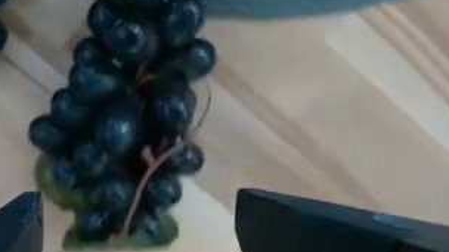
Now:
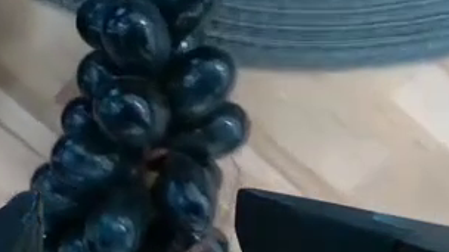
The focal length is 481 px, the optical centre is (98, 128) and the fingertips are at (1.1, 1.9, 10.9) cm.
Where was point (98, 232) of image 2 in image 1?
[105, 131]
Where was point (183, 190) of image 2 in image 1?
[168, 101]
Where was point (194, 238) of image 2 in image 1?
[176, 138]
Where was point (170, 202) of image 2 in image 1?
[158, 110]
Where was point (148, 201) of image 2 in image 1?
[142, 110]
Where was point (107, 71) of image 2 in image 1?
[110, 13]
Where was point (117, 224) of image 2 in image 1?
[119, 126]
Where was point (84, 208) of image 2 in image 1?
[94, 116]
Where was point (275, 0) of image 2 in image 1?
out of view
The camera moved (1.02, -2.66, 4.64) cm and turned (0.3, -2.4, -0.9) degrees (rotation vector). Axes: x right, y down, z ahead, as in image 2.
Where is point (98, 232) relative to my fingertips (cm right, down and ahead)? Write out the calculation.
Match in image 1: (105, 131)
Lens distortion: small
Without the rotation = (105, 131) rotated by (-0.3, 2.4, 0.9) degrees = (125, 134)
Parallax in y = 134 - 232 = -98 px
Pixels from centre = 134 - 128 = 6 px
Depth = (focal length × move down - pixels from centre × move ahead) / parallax = (481 × (-2.66) - 6 × 4.64) / (-98) = (-1279.46 - 27.84) / (-98) = -1307.3 / (-98) = 13.3 cm
Right of the camera = (x - centre x) × depth / focal length = (98 - 98) × 13.3 / 481 = 0.0 cm
Down from the camera = (y - centre y) × depth / focal length = (232 - 128) × 13.3 / 481 = 2.9 cm
From the fingertips = (right, down, depth) - fingertips = (0.0, 2.9, 13.3) - (1.1, 1.9, 10.9) = (-1.1, 1.0, 2.4) cm
Is that point where the fingertips would close? no
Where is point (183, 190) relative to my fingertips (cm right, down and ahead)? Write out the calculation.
Match in image 1: (168, 101)
Lens distortion: small
Without the rotation = (168, 101) rotated by (-0.3, 2.4, 0.9) degrees = (189, 105)
Parallax in y = 105 - 190 = -85 px
Pixels from centre = 105 - 128 = -23 px
Depth = (focal length × move down - pixels from centre × move ahead) / parallax = (481 × (-2.66) - (-23) × 4.64) / (-85) = (-1279.46 - (-106.72)) / (-85) = -1172.74 / (-85) = 13.8 cm
Right of the camera = (x - centre x) × depth / focal length = (183 - 98) × 13.8 / 481 = 2.4 cm
Down from the camera = (y - centre y) × depth / focal length = (190 - 128) × 13.8 / 481 = 1.8 cm
From the fingertips = (right, down, depth) - fingertips = (2.4, 1.8, 13.8) - (1.1, 1.9, 10.9) = (1.3, -0.1, 2.9) cm
Is that point where the fingertips would close? no
